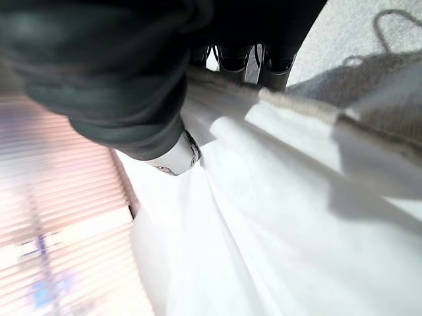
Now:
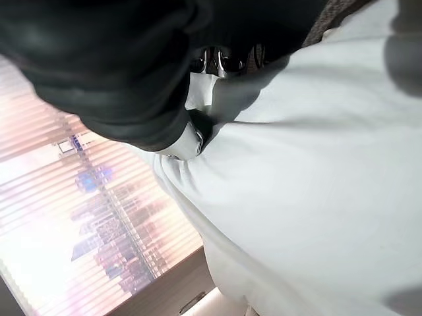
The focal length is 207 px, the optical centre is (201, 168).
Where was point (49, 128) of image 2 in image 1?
[17, 225]
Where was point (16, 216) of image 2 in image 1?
out of view
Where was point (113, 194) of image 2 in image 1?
[68, 312]
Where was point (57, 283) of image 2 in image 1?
out of view
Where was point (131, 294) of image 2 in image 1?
out of view
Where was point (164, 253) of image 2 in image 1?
out of view
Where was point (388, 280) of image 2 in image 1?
out of view
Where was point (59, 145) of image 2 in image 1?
[22, 245]
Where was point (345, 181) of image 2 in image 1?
out of view
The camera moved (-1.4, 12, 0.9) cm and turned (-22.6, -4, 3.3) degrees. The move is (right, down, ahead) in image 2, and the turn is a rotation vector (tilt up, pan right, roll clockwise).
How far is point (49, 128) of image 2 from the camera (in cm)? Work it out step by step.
Match in image 1: (17, 225)
Lens distortion: small
Corrected for the turn = (17, 225) rotated by (22.6, 4, -3.3) degrees = (48, 150)
Disparity in y = 150 - 128 = 22 px
Pixels from centre = 150 - 168 = -18 px
Depth = (focal length * move down - pixels from centre * move ahead) / disparity = (207 * 12 - (-18) * 0.9) / 22 = (2484 - (-16.2)) / 22 = 2500.2 / 22 = 113.6 cm
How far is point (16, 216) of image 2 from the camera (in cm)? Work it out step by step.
Match in image 1: out of view, so can't triangulate
Depth by eye: about 95.8 cm
